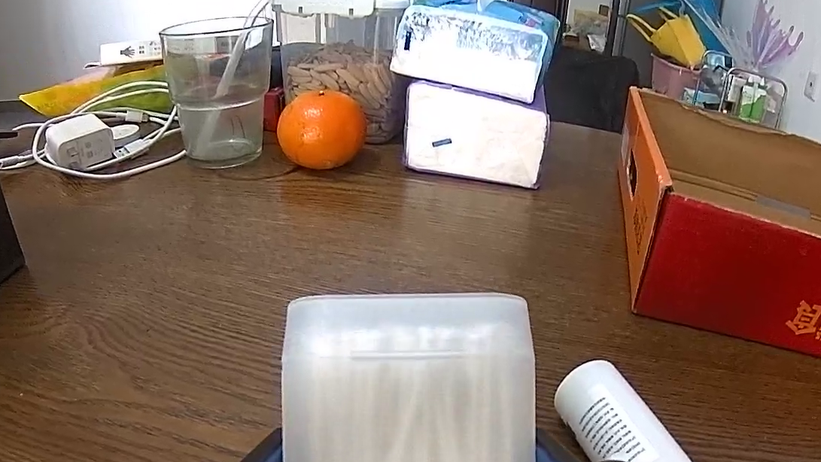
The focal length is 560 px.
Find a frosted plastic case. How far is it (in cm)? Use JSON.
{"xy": [408, 399], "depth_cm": 11.5}
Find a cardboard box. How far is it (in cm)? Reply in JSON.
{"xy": [751, 226], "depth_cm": 22.0}
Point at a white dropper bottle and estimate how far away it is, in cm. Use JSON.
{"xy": [612, 424], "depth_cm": 18.0}
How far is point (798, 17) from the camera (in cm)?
143.5
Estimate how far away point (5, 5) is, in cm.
250.7
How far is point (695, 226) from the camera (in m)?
0.23
